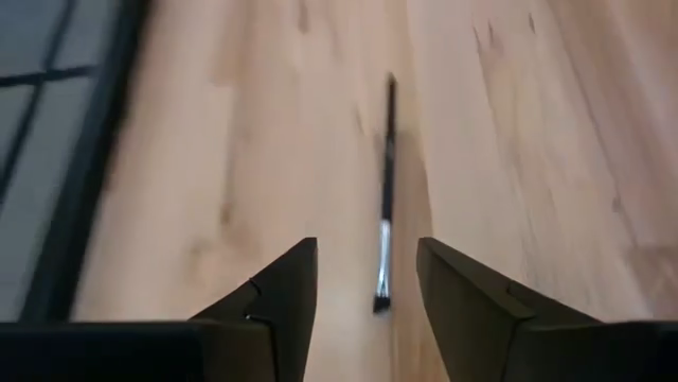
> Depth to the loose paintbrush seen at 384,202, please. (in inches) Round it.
8 in
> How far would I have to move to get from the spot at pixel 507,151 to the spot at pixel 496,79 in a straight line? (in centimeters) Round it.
5 cm
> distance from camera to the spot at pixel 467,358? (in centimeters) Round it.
7 cm
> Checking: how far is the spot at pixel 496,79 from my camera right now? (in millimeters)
226 mm
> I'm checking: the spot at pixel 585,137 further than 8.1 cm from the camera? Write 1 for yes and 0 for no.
1
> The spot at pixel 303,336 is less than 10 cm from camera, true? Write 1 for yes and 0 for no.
1
